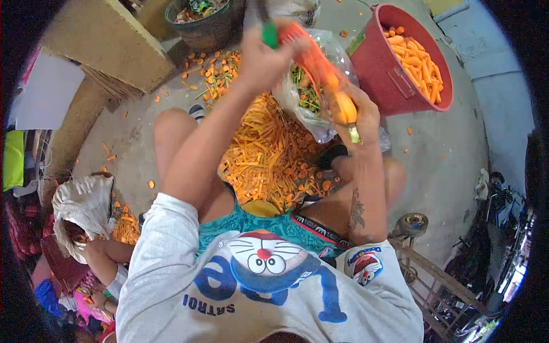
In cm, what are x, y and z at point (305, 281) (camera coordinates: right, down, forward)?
(5.0, 16.2, 22.6)

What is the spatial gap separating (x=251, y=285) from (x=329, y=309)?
0.393 ft

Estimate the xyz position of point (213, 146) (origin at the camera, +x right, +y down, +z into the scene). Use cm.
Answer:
(-8.5, -4.1, 24.7)

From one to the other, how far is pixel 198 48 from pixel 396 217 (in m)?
1.616

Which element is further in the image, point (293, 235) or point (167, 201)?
point (293, 235)

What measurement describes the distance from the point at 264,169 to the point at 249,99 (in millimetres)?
592

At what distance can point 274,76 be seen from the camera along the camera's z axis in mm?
209

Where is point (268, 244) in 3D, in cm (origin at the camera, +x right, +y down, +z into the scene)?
(-0.7, 12.5, 29.6)

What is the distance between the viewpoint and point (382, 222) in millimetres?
288

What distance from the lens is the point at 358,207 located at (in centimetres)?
31.3

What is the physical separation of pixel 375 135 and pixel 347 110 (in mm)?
60

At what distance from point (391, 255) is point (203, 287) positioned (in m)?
0.344

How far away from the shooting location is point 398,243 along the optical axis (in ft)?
2.698

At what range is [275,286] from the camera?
0.750ft

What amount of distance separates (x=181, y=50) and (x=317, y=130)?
0.857 m

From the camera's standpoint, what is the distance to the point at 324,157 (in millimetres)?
852

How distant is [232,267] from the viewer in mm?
239

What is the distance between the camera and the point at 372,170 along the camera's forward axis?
0.872 feet

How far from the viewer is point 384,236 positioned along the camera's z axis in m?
0.294
